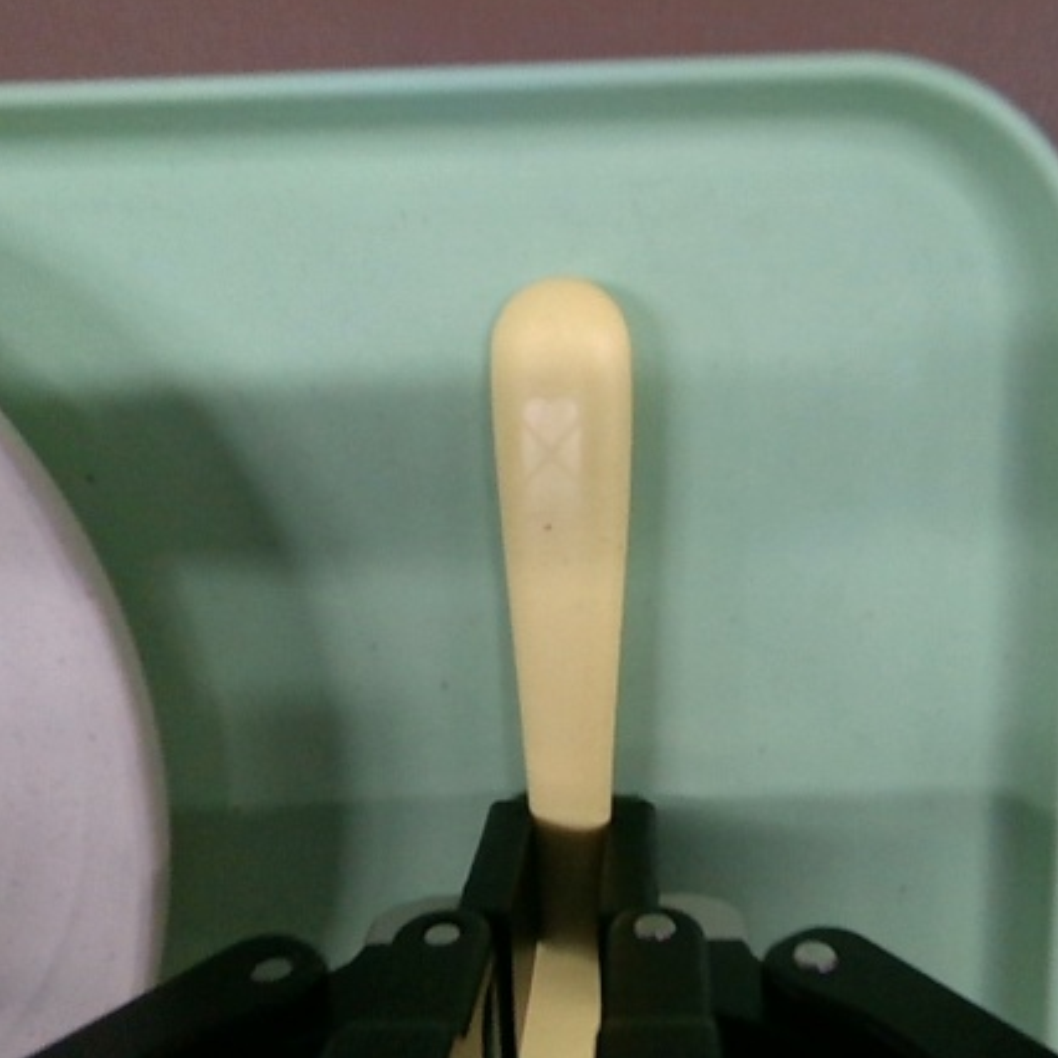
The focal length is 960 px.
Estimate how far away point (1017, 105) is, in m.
0.140
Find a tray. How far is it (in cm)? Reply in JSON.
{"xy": [224, 294], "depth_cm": 14.9}
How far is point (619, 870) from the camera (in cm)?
13.8
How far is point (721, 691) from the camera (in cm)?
15.1
